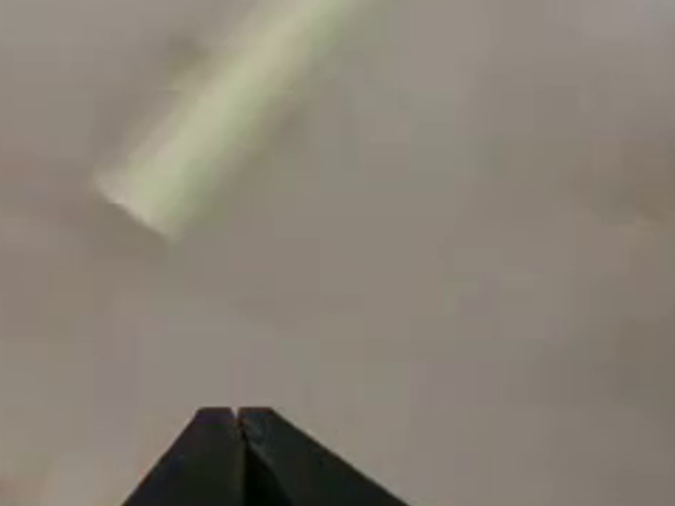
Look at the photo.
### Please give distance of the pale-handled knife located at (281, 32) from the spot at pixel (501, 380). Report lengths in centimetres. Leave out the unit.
10.7

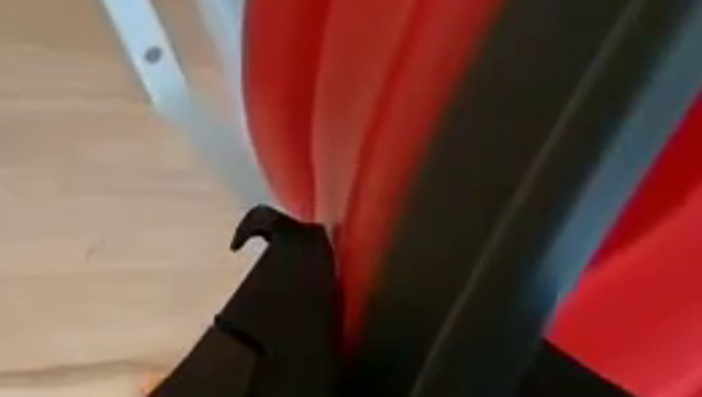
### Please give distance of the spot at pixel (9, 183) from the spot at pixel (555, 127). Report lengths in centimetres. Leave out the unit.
28.7

